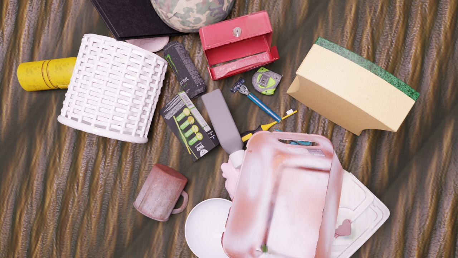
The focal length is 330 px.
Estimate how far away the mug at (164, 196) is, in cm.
76.9
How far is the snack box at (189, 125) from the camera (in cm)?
77.2
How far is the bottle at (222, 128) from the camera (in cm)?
73.5
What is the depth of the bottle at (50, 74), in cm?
78.4
